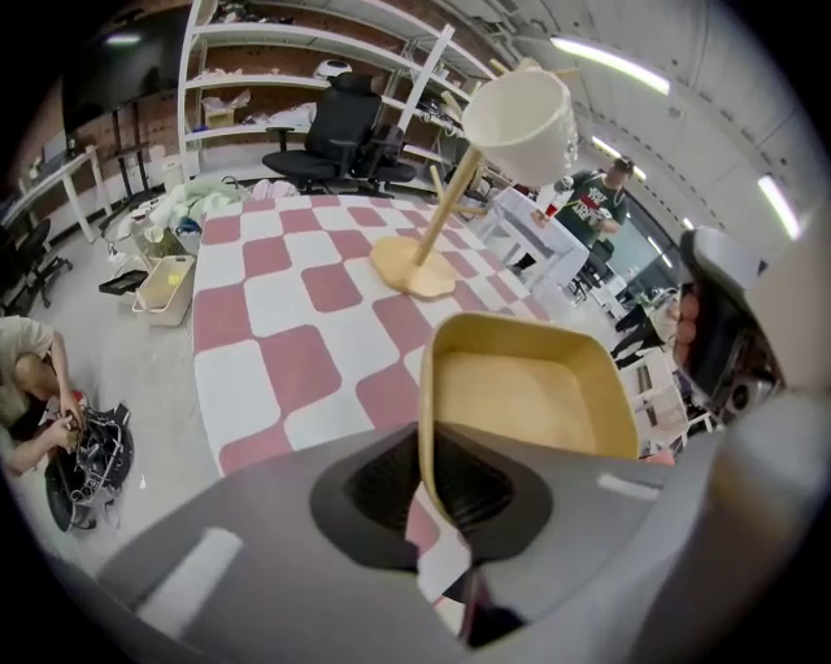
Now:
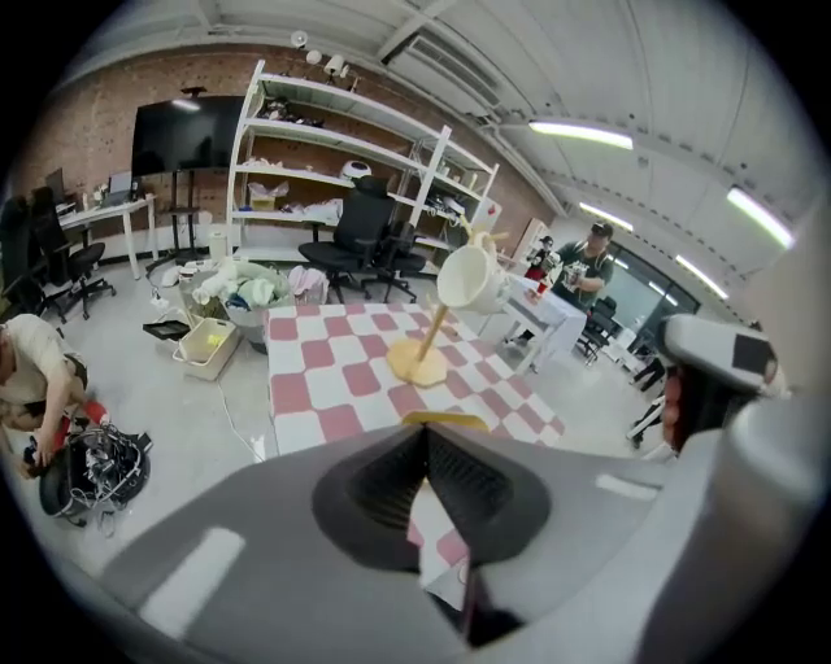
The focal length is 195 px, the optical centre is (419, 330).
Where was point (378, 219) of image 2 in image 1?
[359, 121]
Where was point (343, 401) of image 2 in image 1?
[303, 320]
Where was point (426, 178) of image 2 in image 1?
[420, 79]
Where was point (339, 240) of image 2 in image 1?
[312, 148]
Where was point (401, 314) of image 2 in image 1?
[389, 210]
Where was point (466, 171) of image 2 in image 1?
[469, 79]
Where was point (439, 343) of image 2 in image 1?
[442, 247]
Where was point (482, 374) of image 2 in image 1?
[496, 289]
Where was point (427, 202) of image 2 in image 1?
[420, 107]
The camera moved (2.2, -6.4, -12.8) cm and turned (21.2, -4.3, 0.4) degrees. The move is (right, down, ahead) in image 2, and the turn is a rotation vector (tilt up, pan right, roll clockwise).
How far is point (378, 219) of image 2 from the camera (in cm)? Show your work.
Same point in image 1: (359, 121)
Lens distortion: too large to triangulate
Estimated depth ~ 167.3 cm
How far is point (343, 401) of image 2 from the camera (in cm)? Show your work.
Same point in image 1: (303, 320)
Lens distortion: too large to triangulate
Estimated depth ~ 33.1 cm
